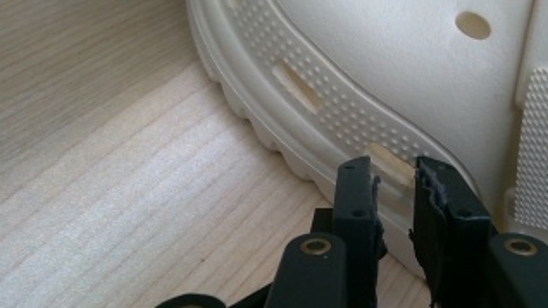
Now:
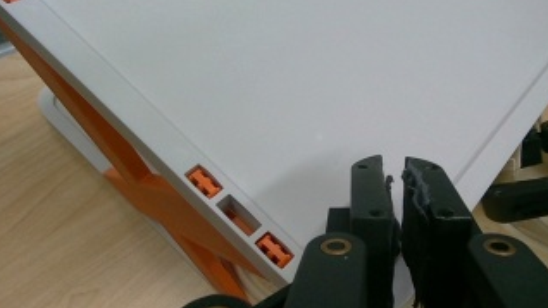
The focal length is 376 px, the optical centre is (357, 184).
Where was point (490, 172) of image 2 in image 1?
moved
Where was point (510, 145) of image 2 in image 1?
moved
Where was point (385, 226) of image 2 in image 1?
on the gripper
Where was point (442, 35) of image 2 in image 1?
out of view
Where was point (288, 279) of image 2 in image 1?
on the gripper
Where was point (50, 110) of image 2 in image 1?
out of view
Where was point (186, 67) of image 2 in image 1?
out of view
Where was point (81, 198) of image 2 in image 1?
out of view
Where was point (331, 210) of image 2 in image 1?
on the gripper
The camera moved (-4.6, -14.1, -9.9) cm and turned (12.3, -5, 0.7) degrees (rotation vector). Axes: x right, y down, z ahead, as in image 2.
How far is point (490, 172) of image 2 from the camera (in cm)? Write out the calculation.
In image 1: it moved, so can't triangulate
Depth by eye ~ 12.8 cm
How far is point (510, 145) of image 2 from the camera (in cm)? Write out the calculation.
In image 1: it moved, so can't triangulate
Depth by eye ~ 13.6 cm
